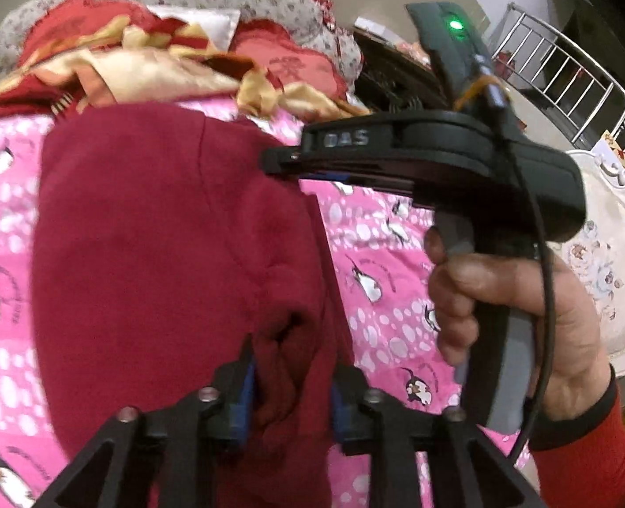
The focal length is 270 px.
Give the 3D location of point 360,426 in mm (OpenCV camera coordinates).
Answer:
(15, 51, 68)

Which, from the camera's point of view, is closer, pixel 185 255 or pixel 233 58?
pixel 185 255

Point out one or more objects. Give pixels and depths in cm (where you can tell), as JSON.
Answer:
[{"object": "cream chair", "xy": [610, 259]}, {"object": "dark red fleece garment", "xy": [159, 254], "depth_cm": 11.5}, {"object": "metal railing", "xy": [566, 77]}]

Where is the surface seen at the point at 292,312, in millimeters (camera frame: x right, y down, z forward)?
(-9, 25, 114)

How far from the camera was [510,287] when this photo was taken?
85mm

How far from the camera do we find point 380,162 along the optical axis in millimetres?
88

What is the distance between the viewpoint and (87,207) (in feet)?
0.336

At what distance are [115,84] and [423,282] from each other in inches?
17.49

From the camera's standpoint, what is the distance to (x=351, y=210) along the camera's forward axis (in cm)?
32.0

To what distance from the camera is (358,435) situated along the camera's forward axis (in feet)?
0.212

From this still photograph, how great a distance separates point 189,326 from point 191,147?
0.104 m

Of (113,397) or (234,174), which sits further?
(234,174)

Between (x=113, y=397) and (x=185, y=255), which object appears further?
(x=185, y=255)

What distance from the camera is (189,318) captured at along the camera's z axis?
0.359ft

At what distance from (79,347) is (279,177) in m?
0.145

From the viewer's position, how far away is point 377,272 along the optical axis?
317 millimetres

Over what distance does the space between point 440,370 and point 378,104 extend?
1149 millimetres

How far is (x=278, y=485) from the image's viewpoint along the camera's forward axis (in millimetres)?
84
